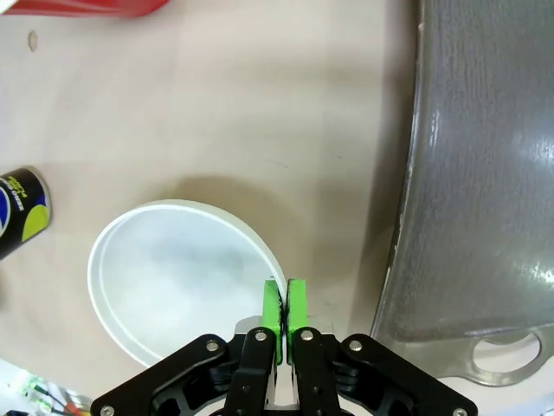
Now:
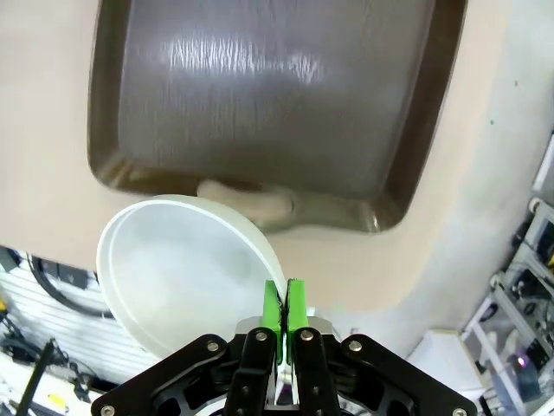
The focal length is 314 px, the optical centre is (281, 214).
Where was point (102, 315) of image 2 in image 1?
out of view
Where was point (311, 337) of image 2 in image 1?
on the gripper
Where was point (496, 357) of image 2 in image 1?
out of view
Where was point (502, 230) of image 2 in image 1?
out of view
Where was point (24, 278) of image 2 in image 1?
hidden
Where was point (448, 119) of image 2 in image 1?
out of view
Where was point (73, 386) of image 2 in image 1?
out of view
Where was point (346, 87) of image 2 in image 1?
out of view
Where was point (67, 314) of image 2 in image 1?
out of view
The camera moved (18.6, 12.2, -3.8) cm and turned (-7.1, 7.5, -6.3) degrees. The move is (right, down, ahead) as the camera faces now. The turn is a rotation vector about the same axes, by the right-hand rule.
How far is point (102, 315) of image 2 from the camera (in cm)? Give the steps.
Same point in image 1: out of view, so can't triangulate
Depth ≈ 55.8 cm
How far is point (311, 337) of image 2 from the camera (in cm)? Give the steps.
Same point in image 1: it moves with the camera, so can't triangulate
Depth ≈ 10.1 cm
